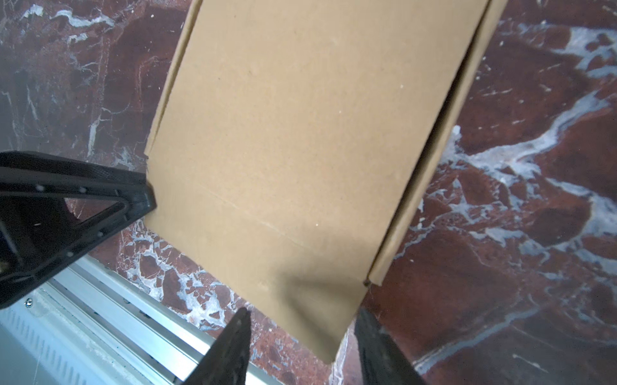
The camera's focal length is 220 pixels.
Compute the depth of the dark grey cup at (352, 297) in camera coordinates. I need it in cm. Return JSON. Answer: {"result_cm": null}
Locate the box with one point. Return JSON. Answer: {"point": [301, 132]}
i need the depth for the spot at pixel (176, 337)
I need it in cm. Return JSON. Answer: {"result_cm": 19}
